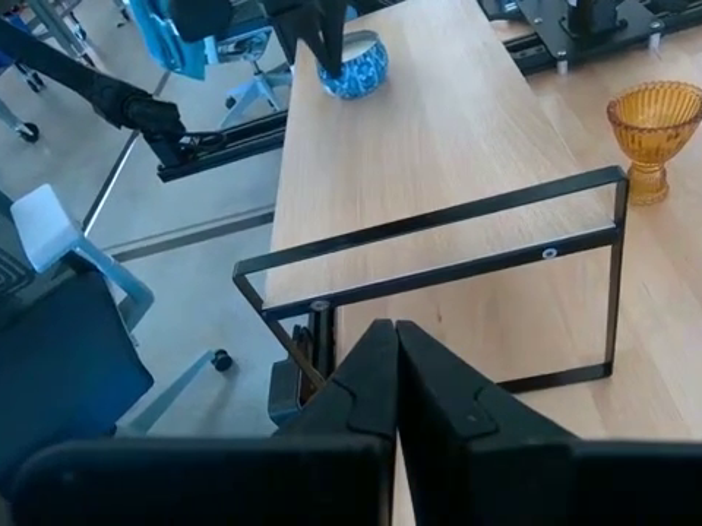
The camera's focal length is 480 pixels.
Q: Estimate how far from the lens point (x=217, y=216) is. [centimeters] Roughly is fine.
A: 213 centimeters
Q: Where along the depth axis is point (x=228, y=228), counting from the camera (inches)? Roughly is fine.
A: 80 inches
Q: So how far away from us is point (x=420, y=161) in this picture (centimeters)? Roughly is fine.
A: 32 centimeters
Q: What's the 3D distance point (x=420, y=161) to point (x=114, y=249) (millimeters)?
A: 2232 millimeters
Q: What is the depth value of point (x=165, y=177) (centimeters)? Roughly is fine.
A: 73 centimeters
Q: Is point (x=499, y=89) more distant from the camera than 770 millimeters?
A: Nope
